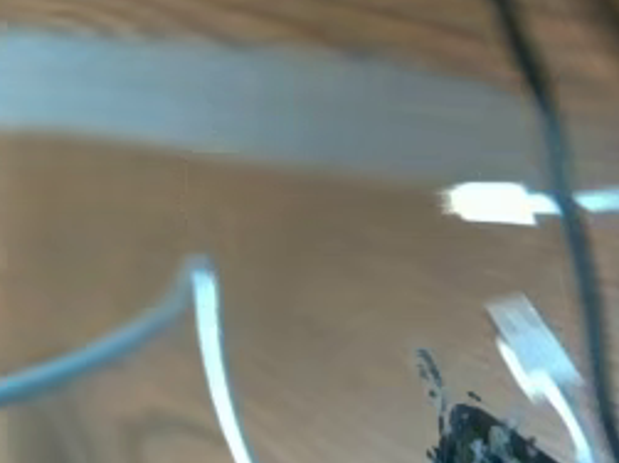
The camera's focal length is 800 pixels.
Operator: Check if the point at [159, 57] is closer to camera than the point at [331, 141].
[A] Yes [B] No
Robot: B
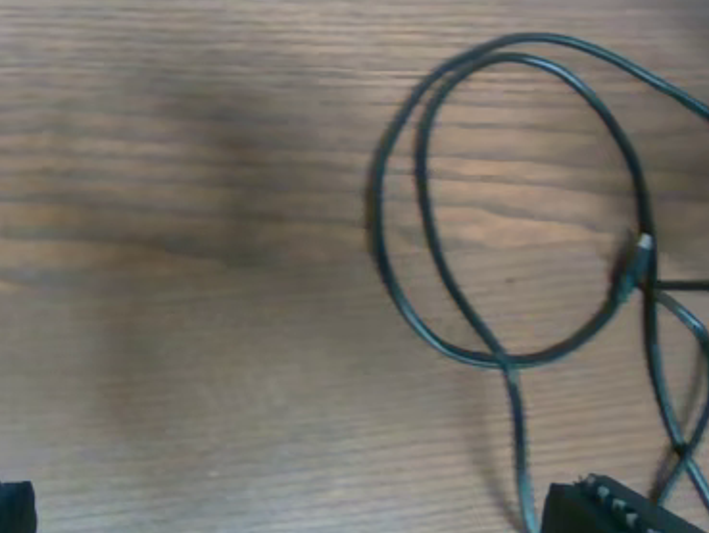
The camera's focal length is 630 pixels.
Operator: Check if the point at [477, 470] is closer to camera than the point at [12, 478].
[A] Yes [B] No
Robot: B
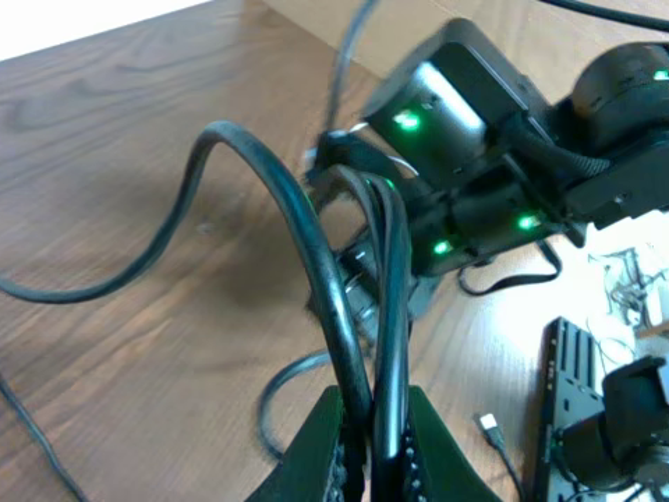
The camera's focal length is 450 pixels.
Operator: Check if the point at [105, 320] is closer to camera than the point at [190, 42].
[A] Yes [B] No
Robot: A
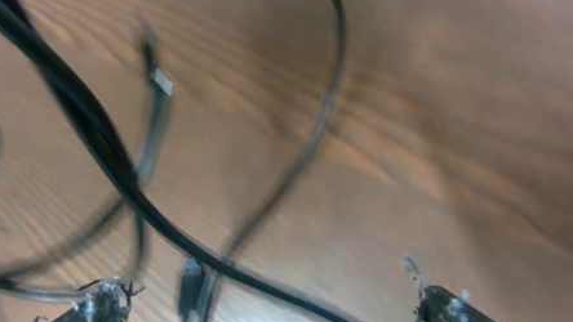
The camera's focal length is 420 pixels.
Operator: Check if the point at [511, 231] is closer to camera than the point at [128, 246].
[A] Yes [B] No
Robot: A
